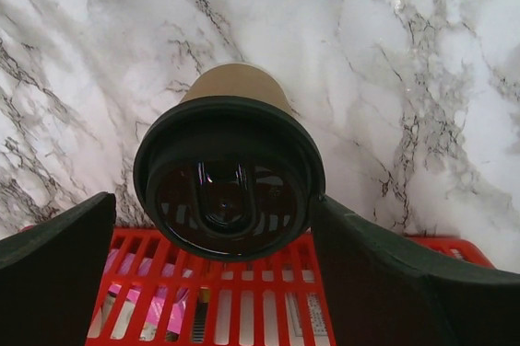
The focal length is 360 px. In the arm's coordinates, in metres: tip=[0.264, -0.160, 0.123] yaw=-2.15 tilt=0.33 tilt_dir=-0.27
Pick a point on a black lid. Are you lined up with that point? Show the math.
Black lid: at (230, 170)
Where the gripper would land: (214, 189)
Error right in the picture ≈ 0.006 m
Error up in the picture ≈ 0.010 m
Picture right, in the arm's axes = (cos(yaw), sin(yaw)) = (cos(-2.15), sin(-2.15)) = (-0.547, -0.837)
Picture up, in the arm's axes = (-sin(yaw), cos(yaw)) = (0.837, -0.547)
Move = error right × picture right + error up × picture up = 0.006 × (-0.547, -0.837) + 0.010 × (0.837, -0.547) = (0.005, -0.010) m
Target = tip + move = (0.264, -0.160) + (0.005, -0.010) = (0.269, -0.170) m
Length of the move = √(0.005² + (-0.010)²) = 0.011 m
Lined up (within 0.02 m)? 0.011 < 0.02, so yes
